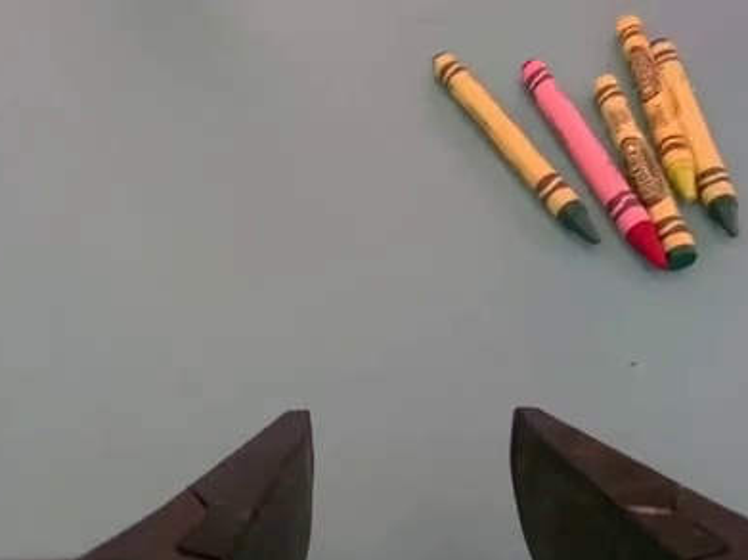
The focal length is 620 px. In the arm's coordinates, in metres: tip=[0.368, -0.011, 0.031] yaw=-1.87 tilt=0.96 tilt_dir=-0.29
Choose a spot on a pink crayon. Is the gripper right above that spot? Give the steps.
Pink crayon: at (588, 151)
Where the gripper would land: (403, 513)
Gap right in the image ≈ 0.063 m
Gap up in the image ≈ 0.112 m
Image right, in the arm's axes = (cos(yaw), sin(yaw)) = (cos(-1.87), sin(-1.87)) = (-0.295, -0.956)
Image up, in the arm's axes = (-sin(yaw), cos(yaw)) = (0.956, -0.295)
Move = gap right × image right + gap up × image up = 0.063 × (-0.295, -0.956) + 0.112 × (0.956, -0.295) = (0.088, -0.093) m
Goal = tip + move = (0.368, -0.011) + (0.088, -0.093) = (0.456, -0.104) m
Length of the move = √(0.088² + (-0.093)²) = 0.128 m
Lined up (within 0.02 m)? 0.128 ≥ 0.02, so no
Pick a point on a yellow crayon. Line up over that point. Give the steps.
Yellow crayon: at (647, 180)
Where the gripper would land: (403, 513)
Gap right in the image ≈ 0.079 m
Gap up in the image ≈ 0.100 m
Image right, in the arm's axes = (cos(yaw), sin(yaw)) = (cos(-1.87), sin(-1.87)) = (-0.295, -0.956)
Image up, in the arm's axes = (-sin(yaw), cos(yaw)) = (0.956, -0.295)
Move = gap right × image right + gap up × image up = 0.079 × (-0.295, -0.956) + 0.100 × (0.956, -0.295) = (0.072, -0.105) m
Goal = tip + move = (0.368, -0.011) + (0.072, -0.105) = (0.440, -0.116) m
Length of the move = √(0.072² + (-0.105)²) = 0.127 m
Lined up already (within 0.02 m)? 0.127 ≥ 0.02, so no
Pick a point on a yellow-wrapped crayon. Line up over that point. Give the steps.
Yellow-wrapped crayon: at (714, 188)
Where the gripper would land: (403, 513)
Gap right in the image ≈ 0.099 m
Gap up in the image ≈ 0.096 m
Image right, in the arm's axes = (cos(yaw), sin(yaw)) = (cos(-1.87), sin(-1.87)) = (-0.295, -0.956)
Image up, in the arm's axes = (-sin(yaw), cos(yaw)) = (0.956, -0.295)
Move = gap right × image right + gap up × image up = 0.099 × (-0.295, -0.956) + 0.096 × (0.956, -0.295) = (0.063, -0.123) m
Goal = tip + move = (0.368, -0.011) + (0.063, -0.123) = (0.431, -0.134) m
Length of the move = √(0.063² + (-0.123)²) = 0.138 m
Lined up already (within 0.02 m)? 0.138 ≥ 0.02, so no
